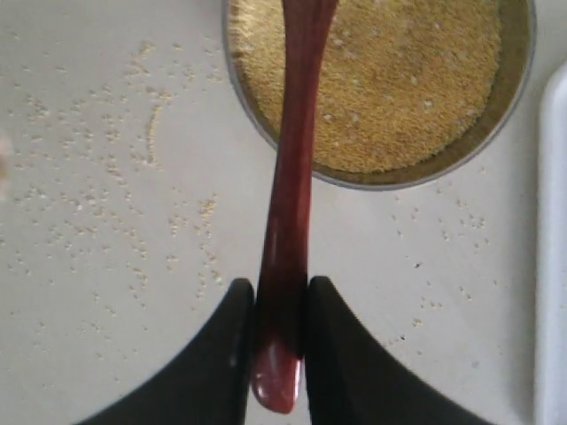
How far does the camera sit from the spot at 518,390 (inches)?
11.2 inches

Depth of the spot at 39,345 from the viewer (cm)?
28.9 centimeters

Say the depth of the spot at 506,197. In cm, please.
26.6 centimeters

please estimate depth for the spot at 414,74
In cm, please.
21.9 centimeters

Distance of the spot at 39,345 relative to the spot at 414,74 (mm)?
284 millimeters

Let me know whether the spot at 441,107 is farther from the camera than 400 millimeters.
No

